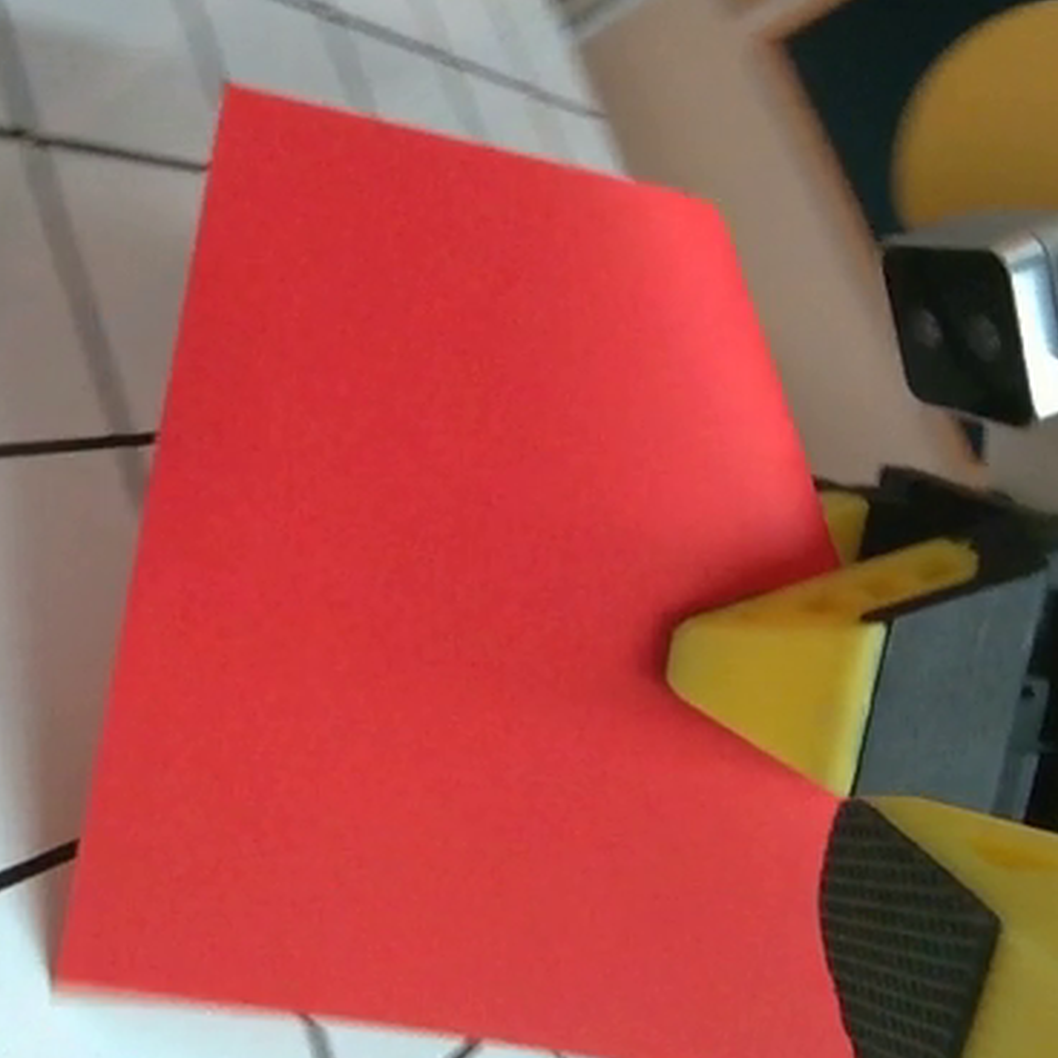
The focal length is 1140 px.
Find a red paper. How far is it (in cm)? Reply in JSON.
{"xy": [478, 441], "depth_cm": 23.1}
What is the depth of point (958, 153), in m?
0.705
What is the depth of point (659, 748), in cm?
22.5
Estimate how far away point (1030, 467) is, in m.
0.261
